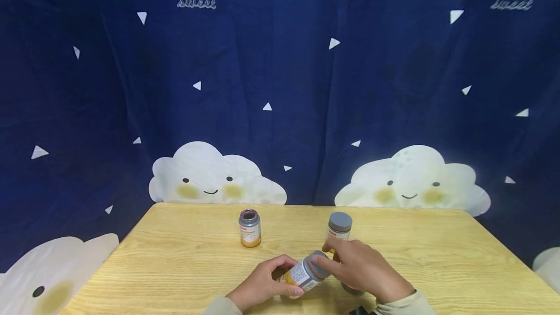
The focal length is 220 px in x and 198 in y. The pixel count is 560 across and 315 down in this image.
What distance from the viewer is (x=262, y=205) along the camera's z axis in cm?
71.7

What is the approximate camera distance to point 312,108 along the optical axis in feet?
1.774

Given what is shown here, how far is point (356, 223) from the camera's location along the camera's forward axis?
0.644 meters

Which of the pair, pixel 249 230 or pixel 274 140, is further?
pixel 274 140

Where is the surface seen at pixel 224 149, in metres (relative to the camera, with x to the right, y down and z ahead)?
(-0.157, -0.026, 0.619)

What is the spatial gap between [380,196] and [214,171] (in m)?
0.513

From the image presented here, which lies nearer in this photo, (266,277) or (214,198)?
(266,277)

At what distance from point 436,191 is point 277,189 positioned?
47.9cm

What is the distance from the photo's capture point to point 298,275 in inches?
16.32

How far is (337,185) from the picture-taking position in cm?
66.2

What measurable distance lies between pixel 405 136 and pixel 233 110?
45.1cm

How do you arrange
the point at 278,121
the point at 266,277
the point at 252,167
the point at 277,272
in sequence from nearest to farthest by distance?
the point at 266,277 < the point at 277,272 < the point at 278,121 < the point at 252,167

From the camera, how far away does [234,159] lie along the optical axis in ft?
2.083

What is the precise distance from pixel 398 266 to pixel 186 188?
0.614 meters

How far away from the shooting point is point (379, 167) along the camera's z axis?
2.088 ft

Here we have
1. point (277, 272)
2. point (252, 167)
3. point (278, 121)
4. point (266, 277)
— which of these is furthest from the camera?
point (252, 167)

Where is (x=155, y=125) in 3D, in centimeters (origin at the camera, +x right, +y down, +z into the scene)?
(-33.0, -9.6, 58.0)

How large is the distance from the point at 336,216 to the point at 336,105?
0.952ft

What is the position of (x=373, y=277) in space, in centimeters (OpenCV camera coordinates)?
(12.7, 18.1, 30.1)

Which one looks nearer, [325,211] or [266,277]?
[266,277]

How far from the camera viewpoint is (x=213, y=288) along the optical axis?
46.2 cm

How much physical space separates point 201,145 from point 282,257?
1.246ft

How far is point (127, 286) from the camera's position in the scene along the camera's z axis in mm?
462
